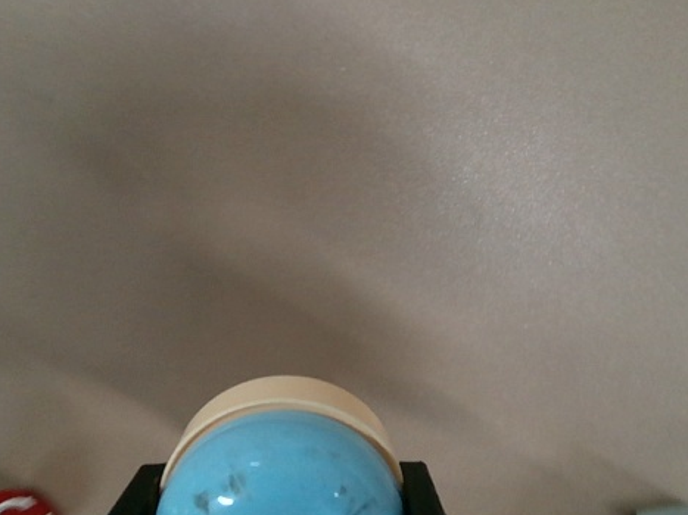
dist the blue bell at pixel (x=282, y=512) to the spot at (x=481, y=15)? Tell me briefly. -> Straight line: 147 millimetres.
How far does the spot at (x=481, y=15) lie from the point of view of this shot? Answer in a sentence. -> It's about 172 millimetres away.
What distance separates the spot at (x=475, y=33) from the spot at (x=573, y=15)? Tell me briefly. -> Approximately 29 millimetres.
How far is the spot at (x=93, y=347) from the spot at (x=142, y=453)? Tell me briefly. -> 44 millimetres
depth of the blue bell at pixel (x=282, y=512)
Tell me briefly. -> Around 111 millimetres.
depth of the spot at (x=475, y=33)
Tell me briefly. -> 173 millimetres, roughly.
What's the range from the camera to the spot at (x=573, y=15)? Tell me briefly. -> Around 172 millimetres.
how about the spot at (x=463, y=58), is it farther than 100 millimetres from the camera
True or false? -> true
